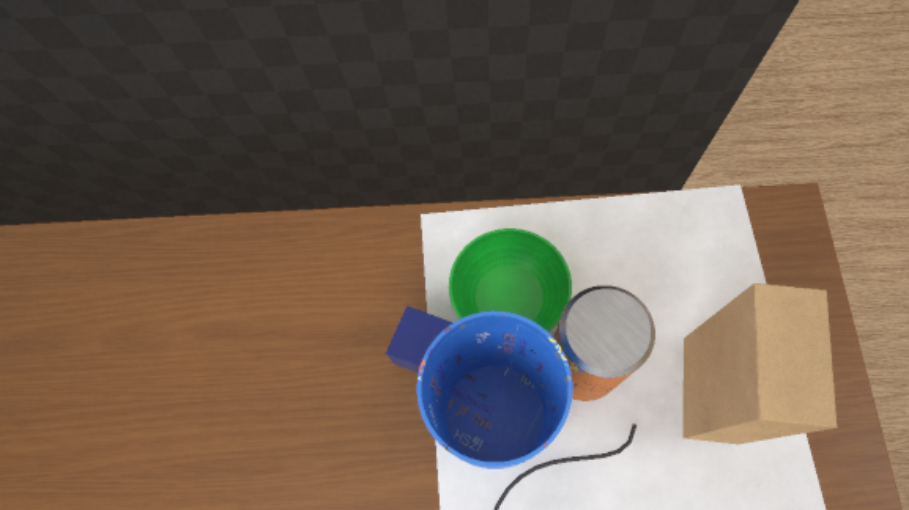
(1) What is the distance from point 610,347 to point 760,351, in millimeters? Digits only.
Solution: 92
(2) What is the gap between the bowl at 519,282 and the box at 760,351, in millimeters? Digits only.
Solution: 107
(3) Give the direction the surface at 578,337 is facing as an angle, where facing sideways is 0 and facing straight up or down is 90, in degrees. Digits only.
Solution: 90
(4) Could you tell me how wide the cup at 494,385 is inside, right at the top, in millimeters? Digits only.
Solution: 90
